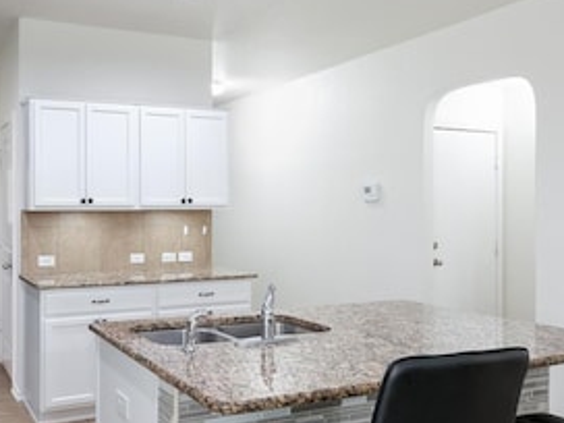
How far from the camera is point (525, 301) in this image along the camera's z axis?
5641 mm

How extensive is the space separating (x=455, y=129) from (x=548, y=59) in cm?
138

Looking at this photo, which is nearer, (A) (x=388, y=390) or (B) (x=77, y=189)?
(A) (x=388, y=390)

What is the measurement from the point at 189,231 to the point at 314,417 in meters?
2.95

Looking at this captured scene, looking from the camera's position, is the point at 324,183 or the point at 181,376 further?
the point at 324,183

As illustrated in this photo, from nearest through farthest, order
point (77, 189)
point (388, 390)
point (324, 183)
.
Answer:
point (388, 390), point (77, 189), point (324, 183)

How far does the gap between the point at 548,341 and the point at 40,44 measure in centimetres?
346

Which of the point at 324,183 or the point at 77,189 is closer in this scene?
the point at 77,189

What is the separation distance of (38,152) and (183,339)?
212 centimetres

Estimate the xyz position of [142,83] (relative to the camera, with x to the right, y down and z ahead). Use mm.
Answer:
(-1064, -958, 4470)

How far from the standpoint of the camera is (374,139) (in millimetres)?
5193

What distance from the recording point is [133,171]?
4.22m

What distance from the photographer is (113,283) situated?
12.4 feet

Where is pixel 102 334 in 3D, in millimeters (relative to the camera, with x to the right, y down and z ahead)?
(-644, 441, 2096)

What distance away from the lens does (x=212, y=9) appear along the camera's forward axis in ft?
13.2

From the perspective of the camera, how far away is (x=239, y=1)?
3879 mm

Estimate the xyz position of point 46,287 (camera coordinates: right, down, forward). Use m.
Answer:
(-1.44, 0.46, 3.51)

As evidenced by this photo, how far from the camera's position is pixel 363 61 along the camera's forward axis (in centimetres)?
531

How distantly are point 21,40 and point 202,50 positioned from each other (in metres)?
1.42

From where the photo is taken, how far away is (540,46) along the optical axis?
4.09m

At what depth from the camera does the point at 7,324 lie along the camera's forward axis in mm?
4617

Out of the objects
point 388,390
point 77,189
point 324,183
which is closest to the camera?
point 388,390

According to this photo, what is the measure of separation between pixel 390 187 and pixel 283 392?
3.63 m
